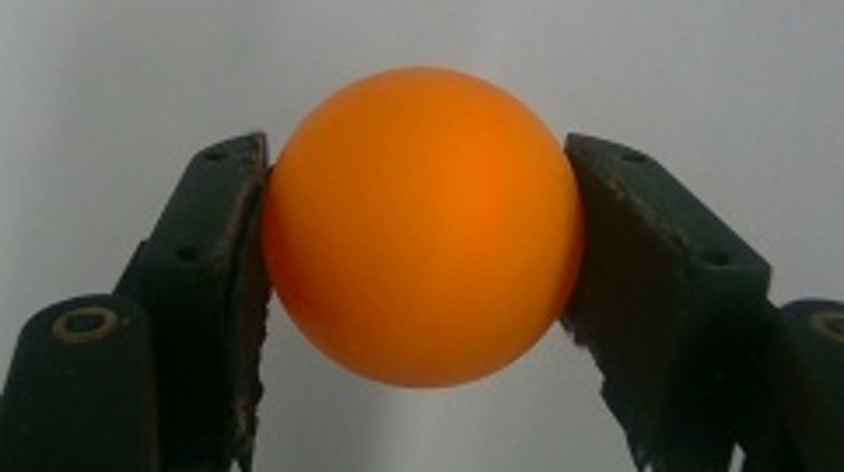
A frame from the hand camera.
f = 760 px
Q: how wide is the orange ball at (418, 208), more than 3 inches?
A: Nope.
